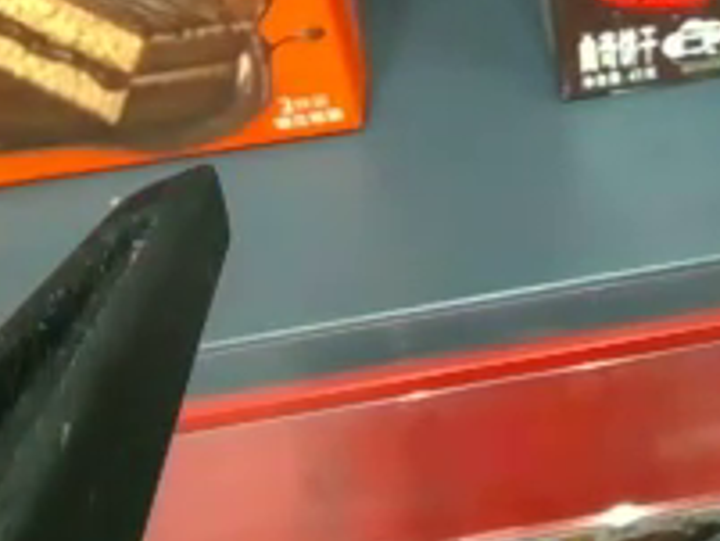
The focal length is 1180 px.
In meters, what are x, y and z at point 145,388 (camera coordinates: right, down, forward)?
(-0.019, 0.011, 0.112)

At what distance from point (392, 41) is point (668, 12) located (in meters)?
0.071

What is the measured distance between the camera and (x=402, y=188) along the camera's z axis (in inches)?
9.62

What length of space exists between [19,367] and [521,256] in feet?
0.450

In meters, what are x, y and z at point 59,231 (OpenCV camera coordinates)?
(-0.061, -0.008, 0.260)

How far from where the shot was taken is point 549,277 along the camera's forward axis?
221mm

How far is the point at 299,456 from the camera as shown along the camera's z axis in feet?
0.727

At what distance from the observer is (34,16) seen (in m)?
0.234

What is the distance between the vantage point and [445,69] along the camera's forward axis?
267mm

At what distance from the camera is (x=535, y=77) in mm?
259

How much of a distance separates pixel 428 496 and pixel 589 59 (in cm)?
9.5

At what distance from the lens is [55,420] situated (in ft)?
0.319

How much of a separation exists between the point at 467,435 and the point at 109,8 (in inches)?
4.12

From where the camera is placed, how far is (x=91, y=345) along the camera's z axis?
10.5 centimetres

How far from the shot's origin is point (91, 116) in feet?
0.833

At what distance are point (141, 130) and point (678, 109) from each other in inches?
4.45

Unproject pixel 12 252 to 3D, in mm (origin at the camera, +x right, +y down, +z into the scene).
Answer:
(-70, -4, 259)
